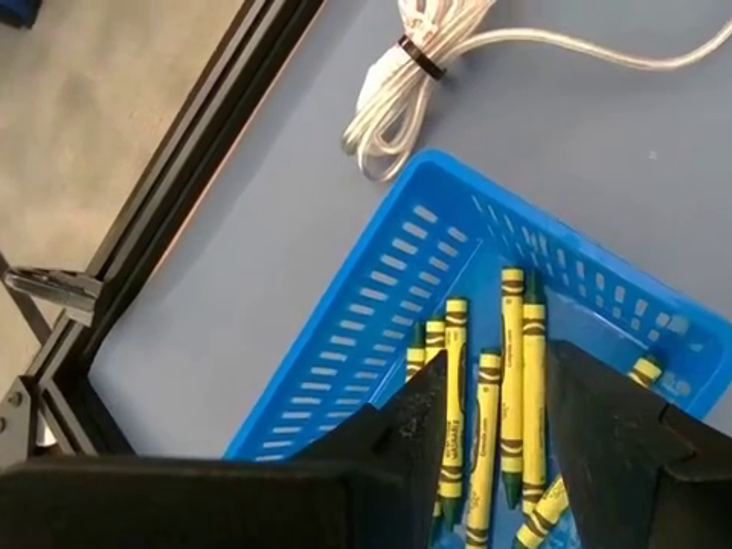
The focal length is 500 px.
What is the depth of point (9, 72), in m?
1.871
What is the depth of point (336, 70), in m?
0.252
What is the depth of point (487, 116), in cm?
21.7
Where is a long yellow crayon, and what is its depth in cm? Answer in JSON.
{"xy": [511, 439], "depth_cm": 18.4}
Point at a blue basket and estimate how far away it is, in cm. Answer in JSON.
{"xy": [453, 227], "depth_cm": 19.1}
